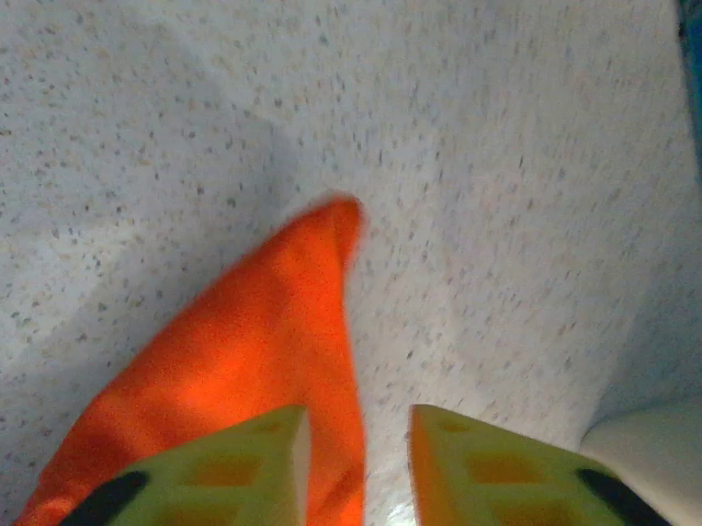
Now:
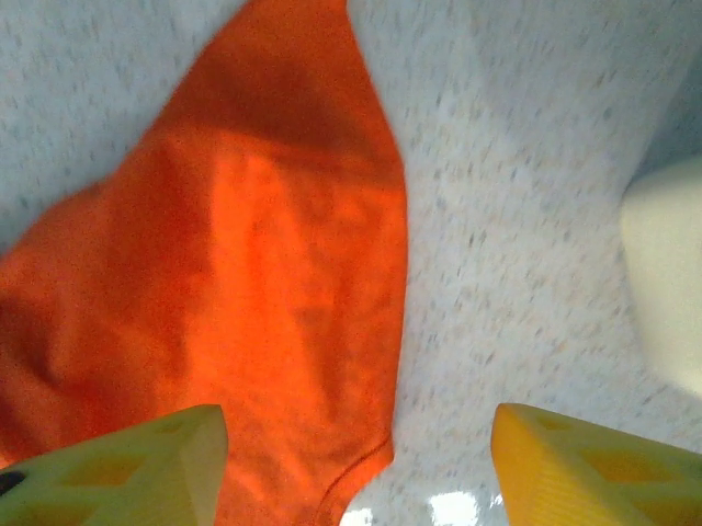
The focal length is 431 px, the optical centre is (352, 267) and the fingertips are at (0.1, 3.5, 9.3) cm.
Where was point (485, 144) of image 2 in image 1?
[455, 399]
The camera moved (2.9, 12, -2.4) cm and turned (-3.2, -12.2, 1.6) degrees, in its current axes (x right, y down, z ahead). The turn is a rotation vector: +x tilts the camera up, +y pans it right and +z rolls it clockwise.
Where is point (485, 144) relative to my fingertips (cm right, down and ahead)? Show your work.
Match in image 1: (455, 399)
Lens distortion: small
With the camera's turn undone = (455, 399) rotated by (3.2, 12.2, -1.6) degrees = (560, 378)
Parallax in y = 378 - 144 = 234 px
Pixels from centre = 378 - 267 = 111 px
Depth = (focal length · move down - pixels from centre · move ahead) / parallax = (431 · 12 - 111 · (-2.4)) / 234 = (5172 - (-266.4)) / 234 = 5438.4 / 234 = 23.2 cm
Right of the camera = (x - centre x) · depth / focal length = (485 - 352) · 23.2 / 431 = 7.2 cm
Down from the camera = (y - centre y) · depth / focal length = (144 - 267) · 23.2 / 431 = -6.6 cm
Offset = (right, down, depth) - fingertips = (7.2, -6.6, 23.2) - (0.1, 3.5, 9.3) = (7.1, -10.1, 13.9) cm
Is that point where the fingertips would close? no
